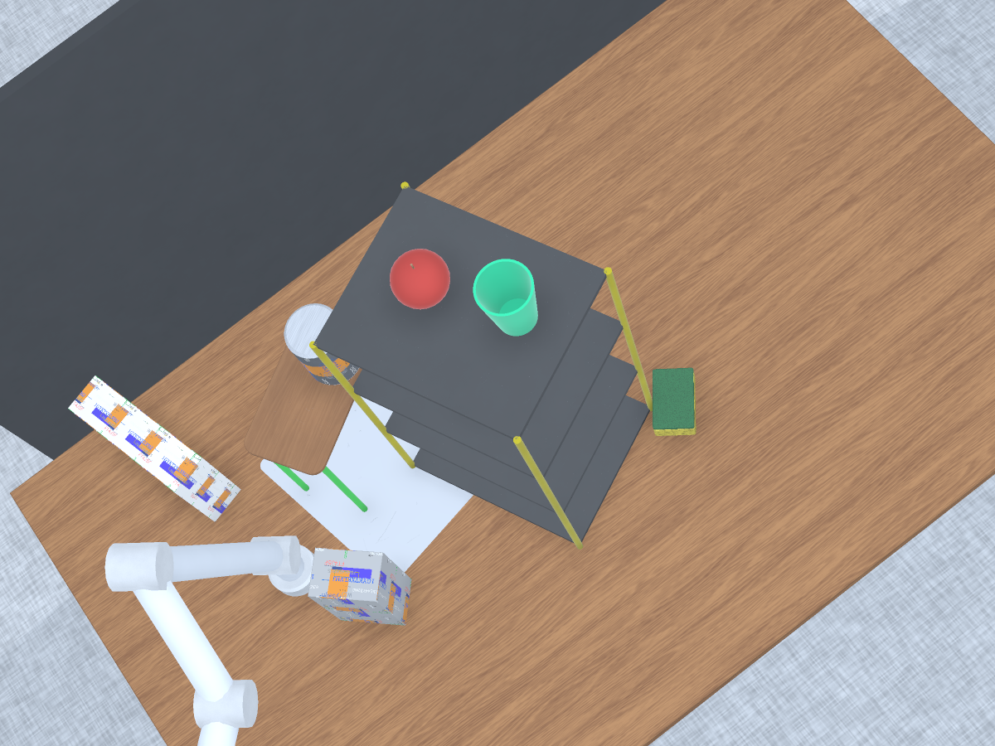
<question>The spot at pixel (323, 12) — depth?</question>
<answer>Roughly 2.46 m</answer>
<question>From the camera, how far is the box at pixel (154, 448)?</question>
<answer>Roughly 2.27 m</answer>
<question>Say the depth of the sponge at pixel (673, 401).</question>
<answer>Roughly 2.29 m</answer>
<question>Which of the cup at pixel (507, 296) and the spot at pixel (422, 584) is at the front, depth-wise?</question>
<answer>The cup at pixel (507, 296)</answer>
